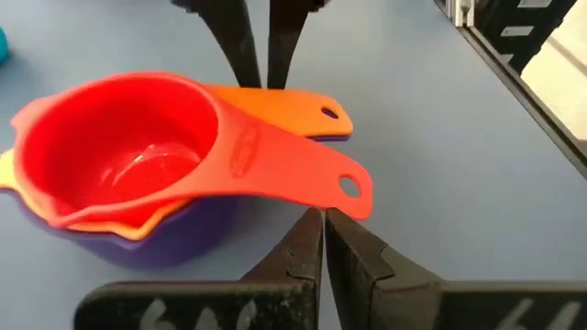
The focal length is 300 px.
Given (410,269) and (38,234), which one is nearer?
(410,269)

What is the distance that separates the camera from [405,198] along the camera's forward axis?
0.174 m

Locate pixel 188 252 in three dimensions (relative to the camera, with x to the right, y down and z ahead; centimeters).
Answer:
(-5.4, 4.3, 14.8)

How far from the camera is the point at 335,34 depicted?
279 mm

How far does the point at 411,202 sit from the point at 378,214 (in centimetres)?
2.2

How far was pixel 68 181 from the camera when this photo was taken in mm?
126

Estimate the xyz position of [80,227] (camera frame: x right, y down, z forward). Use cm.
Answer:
(-6.9, 1.9, 9.5)

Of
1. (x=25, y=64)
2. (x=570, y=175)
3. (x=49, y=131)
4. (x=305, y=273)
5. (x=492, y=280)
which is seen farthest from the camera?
(x=25, y=64)

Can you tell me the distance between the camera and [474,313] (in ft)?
0.118

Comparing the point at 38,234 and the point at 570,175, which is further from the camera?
the point at 570,175

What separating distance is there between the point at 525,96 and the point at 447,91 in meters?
0.062

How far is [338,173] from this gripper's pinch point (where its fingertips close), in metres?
0.020

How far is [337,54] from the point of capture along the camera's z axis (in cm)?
26.0

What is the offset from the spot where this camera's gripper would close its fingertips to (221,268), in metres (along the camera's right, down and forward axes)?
(-0.047, 0.030, 0.036)

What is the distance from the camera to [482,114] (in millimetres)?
220

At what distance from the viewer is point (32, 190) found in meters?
0.101

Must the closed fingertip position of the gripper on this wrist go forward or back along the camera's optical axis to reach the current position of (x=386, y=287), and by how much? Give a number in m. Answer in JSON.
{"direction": "back", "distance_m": 0.055}

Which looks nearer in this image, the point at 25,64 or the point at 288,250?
the point at 288,250

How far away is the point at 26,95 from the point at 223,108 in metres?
0.194

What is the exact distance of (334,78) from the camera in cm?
23.9

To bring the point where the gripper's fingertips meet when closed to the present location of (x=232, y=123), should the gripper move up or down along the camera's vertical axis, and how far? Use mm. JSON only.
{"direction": "up", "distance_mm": 36}

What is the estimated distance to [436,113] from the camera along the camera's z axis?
0.718 ft

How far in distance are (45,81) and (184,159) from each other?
0.166m

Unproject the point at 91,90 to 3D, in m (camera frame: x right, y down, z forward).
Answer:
(-0.091, -0.034, 0.131)

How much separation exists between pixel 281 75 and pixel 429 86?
14.2 cm

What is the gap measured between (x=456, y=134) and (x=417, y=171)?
0.160 ft

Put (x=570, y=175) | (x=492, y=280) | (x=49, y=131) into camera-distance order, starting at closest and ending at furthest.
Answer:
(x=49, y=131) → (x=492, y=280) → (x=570, y=175)
